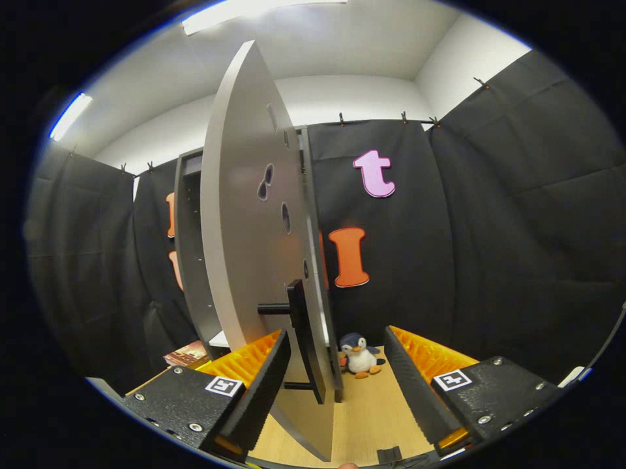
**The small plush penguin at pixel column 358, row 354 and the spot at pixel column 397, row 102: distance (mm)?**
about 1617 millimetres

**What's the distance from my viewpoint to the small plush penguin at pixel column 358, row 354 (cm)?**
about 57.3 centimetres

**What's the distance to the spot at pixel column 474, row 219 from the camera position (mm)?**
about 726 millimetres

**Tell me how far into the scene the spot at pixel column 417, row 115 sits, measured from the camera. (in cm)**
about 106.1 centimetres

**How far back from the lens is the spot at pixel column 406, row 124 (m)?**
about 0.945 metres

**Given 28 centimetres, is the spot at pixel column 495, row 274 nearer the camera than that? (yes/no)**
no

